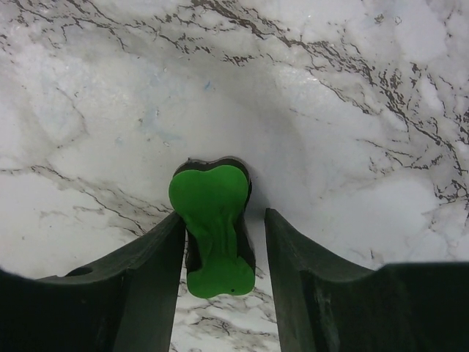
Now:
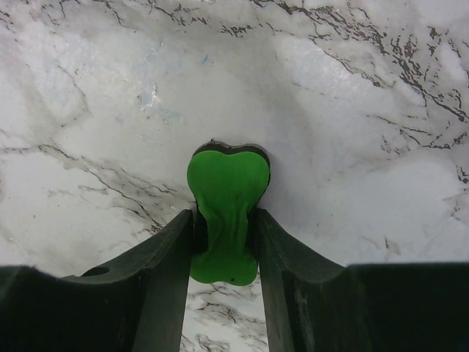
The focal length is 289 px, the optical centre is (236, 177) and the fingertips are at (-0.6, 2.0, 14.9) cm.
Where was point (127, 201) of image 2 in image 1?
[124, 220]
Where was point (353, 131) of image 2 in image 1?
[344, 153]
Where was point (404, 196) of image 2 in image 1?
[388, 212]
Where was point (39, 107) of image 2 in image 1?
[34, 128]
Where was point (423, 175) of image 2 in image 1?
[405, 192]
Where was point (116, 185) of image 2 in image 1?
[113, 205]
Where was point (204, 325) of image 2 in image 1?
[198, 339]
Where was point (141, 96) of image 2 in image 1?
[143, 119]
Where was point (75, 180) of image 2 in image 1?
[69, 201]
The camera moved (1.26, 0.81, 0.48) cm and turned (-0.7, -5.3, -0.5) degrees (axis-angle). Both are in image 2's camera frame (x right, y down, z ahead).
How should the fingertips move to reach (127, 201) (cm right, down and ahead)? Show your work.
In image 1: (124, 220)
Lens distortion: small
Corrected for the turn = (124, 220) rotated by (0.7, 5.3, 0.5) degrees = (154, 214)
Shift in x = 154 - 127 = 27 px
Pixels from centre = 154 - 236 = -82 px
Depth = (focal length · move right - pixels from centre · move ahead) / shift = (289 · 1.26 - (-82) · 0.48) / 27 = (364.14 - (-39.36)) / 27 = 403.5 / 27 = 14.9 cm
Right of the camera = (x - centre x) · depth / focal length = (127 - 236) · 14.9 / 289 = -5.6 cm
Down from the camera = (y - centre y) · depth / focal length = (201 - 177) · 14.9 / 289 = 1.2 cm
Offset = (right, down, depth) - fingertips = (-5.6, 1.2, 14.9) - (-0.6, 2.0, 14.9) = (-5.0, -0.8, 0.0) cm
Between the fingers? no
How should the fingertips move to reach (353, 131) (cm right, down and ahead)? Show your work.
In image 1: (344, 153)
Lens distortion: small
Corrected for the turn = (344, 153) rotated by (0.7, 5.3, 0.5) degrees = (376, 149)
Shift in x = 376 - 353 = 23 px
Pixels from centre = 376 - 236 = 140 px
Depth = (focal length · move right - pixels from centre · move ahead) / shift = (289 · 1.26 - 140 · 0.48) / 23 = (364.14 - 67.2) / 23 = 296.94 / 23 = 12.9 cm
Right of the camera = (x - centre x) · depth / focal length = (353 - 236) · 12.9 / 289 = 5.2 cm
Down from the camera = (y - centre y) · depth / focal length = (131 - 177) · 12.9 / 289 = -2.1 cm
Offset = (right, down, depth) - fingertips = (5.2, -2.1, 12.9) - (-0.6, 2.0, 14.9) = (5.8, -4.1, -2.0) cm
Between the fingers? no
